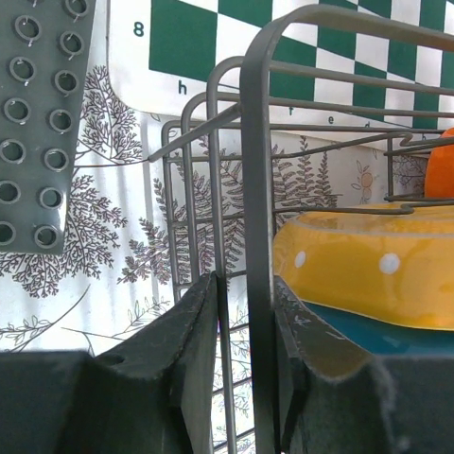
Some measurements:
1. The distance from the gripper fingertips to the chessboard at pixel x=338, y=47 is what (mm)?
~194 mm.
